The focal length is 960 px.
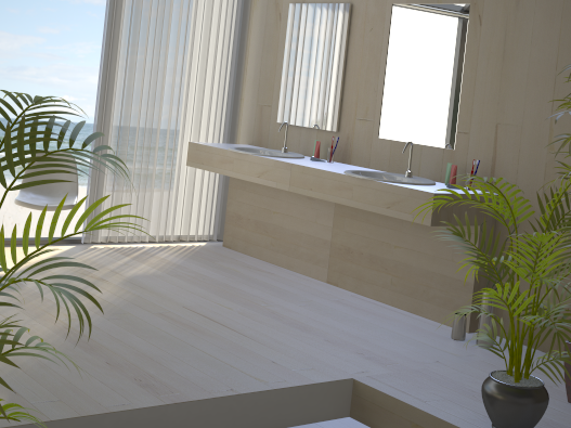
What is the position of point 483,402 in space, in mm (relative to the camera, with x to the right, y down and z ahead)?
(776, 730, 3892)

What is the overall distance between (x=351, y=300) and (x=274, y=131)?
5.34 ft

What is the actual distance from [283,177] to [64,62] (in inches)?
446

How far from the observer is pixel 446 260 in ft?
18.2

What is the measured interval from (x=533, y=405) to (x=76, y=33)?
46.0 ft

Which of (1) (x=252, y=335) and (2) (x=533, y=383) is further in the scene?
(1) (x=252, y=335)

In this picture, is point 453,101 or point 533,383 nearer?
point 533,383

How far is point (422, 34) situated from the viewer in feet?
19.2

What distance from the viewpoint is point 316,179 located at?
229 inches

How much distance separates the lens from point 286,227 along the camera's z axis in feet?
21.9

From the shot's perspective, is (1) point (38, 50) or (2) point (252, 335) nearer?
(2) point (252, 335)

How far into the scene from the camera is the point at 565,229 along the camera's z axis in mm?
3848

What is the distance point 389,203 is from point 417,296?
690mm

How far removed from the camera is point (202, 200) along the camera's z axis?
7218mm

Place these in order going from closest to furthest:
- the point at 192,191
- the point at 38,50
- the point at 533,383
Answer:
the point at 533,383 → the point at 192,191 → the point at 38,50

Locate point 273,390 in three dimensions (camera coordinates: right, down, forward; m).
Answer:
(-0.05, 0.72, 4.08)

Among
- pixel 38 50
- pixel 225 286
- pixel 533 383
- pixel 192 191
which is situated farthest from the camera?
pixel 38 50

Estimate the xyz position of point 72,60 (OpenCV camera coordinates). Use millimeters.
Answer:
(-3726, -2672, 16500)

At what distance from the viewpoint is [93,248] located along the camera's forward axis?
6656 mm

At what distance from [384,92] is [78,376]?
297 centimetres

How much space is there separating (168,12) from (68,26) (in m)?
10.3

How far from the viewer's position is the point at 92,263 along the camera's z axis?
6157 mm

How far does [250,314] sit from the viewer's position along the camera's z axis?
209 inches
